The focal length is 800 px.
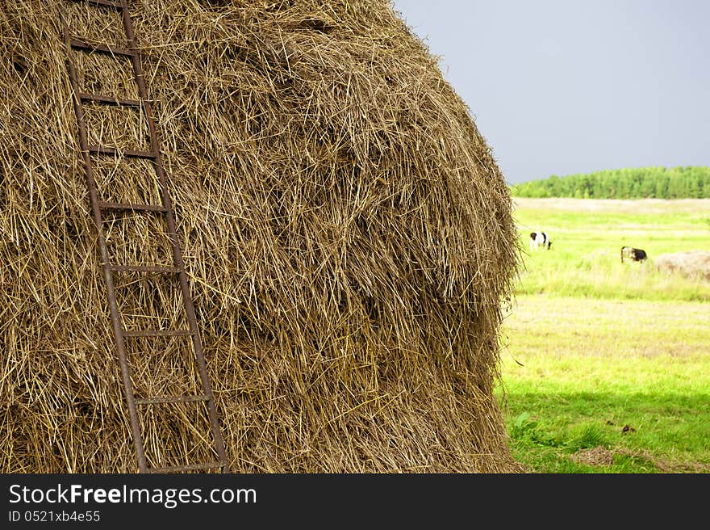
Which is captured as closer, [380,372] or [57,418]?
[57,418]

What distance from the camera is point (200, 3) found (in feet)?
18.9

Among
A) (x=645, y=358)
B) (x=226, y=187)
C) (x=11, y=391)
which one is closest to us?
(x=11, y=391)

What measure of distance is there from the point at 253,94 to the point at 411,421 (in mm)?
2492

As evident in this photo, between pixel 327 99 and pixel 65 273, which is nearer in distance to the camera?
pixel 65 273

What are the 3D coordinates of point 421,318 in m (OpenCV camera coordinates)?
(0.48, 0.39, 5.72)

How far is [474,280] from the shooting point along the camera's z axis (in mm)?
5660

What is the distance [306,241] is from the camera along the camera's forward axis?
17.2 feet

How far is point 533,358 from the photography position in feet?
39.9

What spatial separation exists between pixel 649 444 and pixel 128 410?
6.27m

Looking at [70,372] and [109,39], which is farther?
[109,39]

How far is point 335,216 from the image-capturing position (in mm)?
5332

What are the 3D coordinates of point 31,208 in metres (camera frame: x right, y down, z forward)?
(-1.84, -0.32, 4.54)

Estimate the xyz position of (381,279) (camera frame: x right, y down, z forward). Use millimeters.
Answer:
(178, 102, 5418)

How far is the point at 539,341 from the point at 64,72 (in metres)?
9.67

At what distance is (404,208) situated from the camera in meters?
5.50

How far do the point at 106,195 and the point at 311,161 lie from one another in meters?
1.34

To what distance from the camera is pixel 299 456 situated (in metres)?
5.06

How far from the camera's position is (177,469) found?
14.9 ft

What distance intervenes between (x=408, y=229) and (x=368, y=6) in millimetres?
2228

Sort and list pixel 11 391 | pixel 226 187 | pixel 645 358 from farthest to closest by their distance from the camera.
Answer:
pixel 645 358, pixel 226 187, pixel 11 391

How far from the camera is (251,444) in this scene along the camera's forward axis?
4980 mm

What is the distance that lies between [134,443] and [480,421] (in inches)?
108
